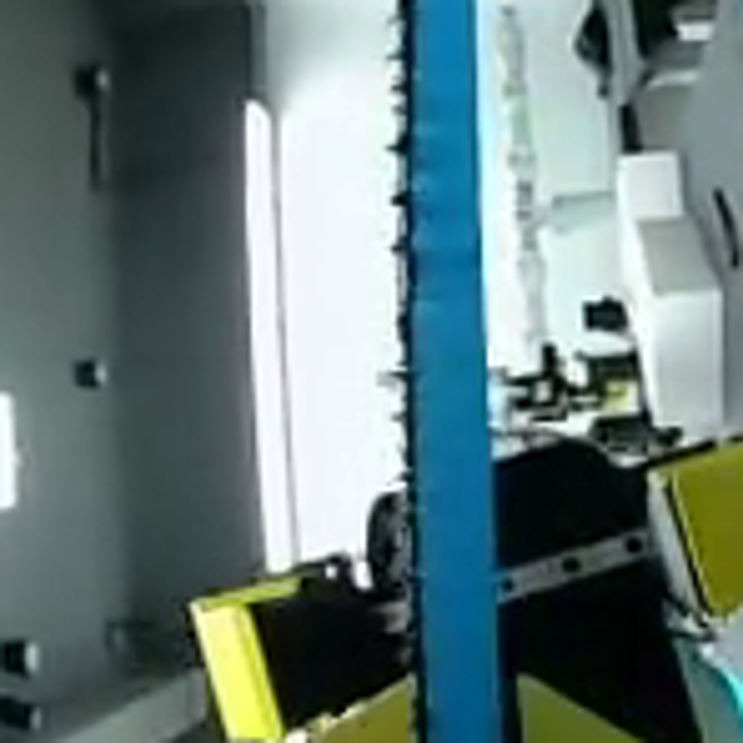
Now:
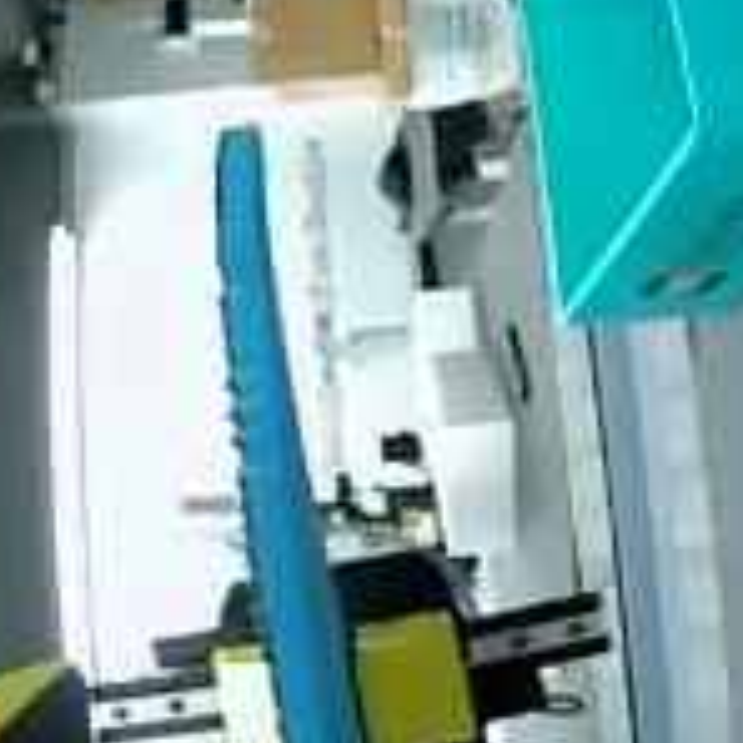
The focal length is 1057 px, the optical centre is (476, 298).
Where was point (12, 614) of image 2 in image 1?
[213, 483]
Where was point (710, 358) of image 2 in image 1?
out of view
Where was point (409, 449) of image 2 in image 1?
[613, 317]
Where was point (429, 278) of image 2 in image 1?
[631, 143]
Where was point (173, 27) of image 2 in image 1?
out of view
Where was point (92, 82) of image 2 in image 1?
out of view
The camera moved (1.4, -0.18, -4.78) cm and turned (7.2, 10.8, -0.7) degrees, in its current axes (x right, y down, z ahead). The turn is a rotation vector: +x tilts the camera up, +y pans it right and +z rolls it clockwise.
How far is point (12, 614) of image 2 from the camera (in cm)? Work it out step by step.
In image 1: (213, 483)
Lens distortion: too large to triangulate
Estimated depth ≈ 446.8 cm
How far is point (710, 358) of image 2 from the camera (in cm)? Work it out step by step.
In image 1: out of view, so can't triangulate
Estimated depth ≈ 88.4 cm
